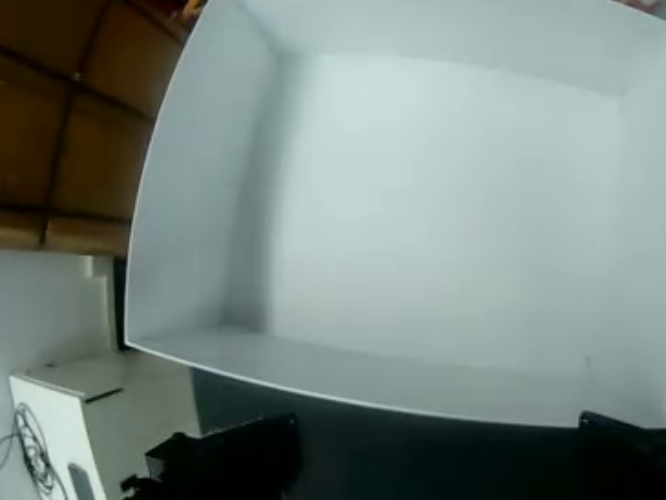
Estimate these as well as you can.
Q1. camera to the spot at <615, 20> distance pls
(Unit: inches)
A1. 7.6in

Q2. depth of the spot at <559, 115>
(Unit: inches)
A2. 12.1in

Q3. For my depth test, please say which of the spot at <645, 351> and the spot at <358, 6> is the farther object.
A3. the spot at <358, 6>

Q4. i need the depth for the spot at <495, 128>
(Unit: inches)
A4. 12.7in

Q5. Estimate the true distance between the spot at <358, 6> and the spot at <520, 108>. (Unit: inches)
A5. 7.0in

